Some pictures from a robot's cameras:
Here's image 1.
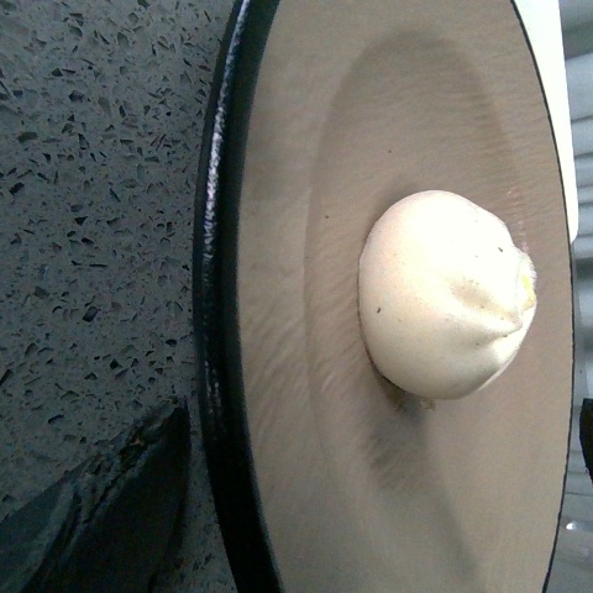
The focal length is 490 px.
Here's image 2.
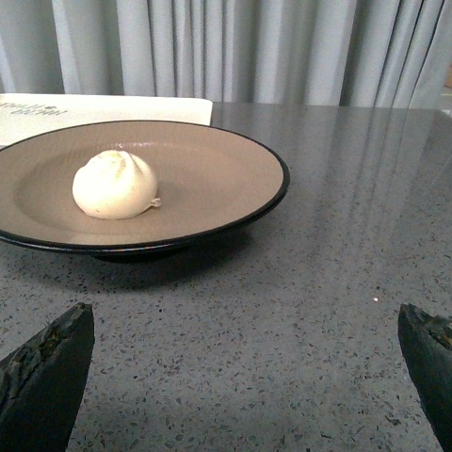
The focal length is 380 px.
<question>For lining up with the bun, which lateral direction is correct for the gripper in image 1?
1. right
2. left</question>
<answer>1</answer>
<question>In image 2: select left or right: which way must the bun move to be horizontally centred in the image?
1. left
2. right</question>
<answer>2</answer>
